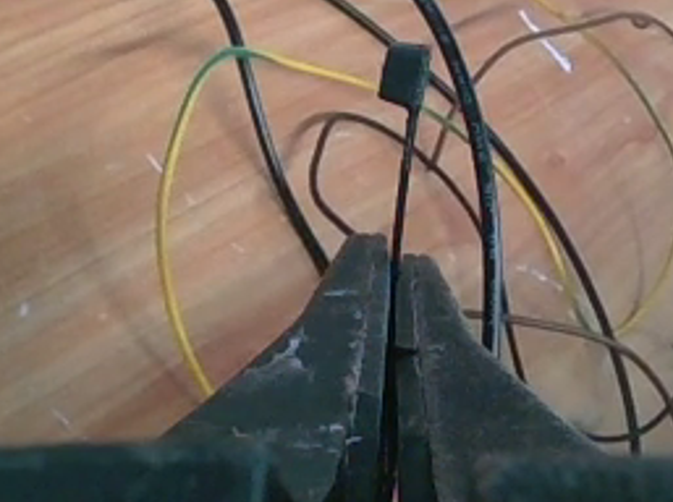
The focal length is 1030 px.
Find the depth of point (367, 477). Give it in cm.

7.9cm

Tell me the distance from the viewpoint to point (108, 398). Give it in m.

0.183m

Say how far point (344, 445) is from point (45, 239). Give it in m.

0.120m

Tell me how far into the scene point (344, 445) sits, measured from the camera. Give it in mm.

80mm

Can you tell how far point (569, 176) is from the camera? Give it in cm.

30.0cm

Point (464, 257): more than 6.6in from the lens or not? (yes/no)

Yes

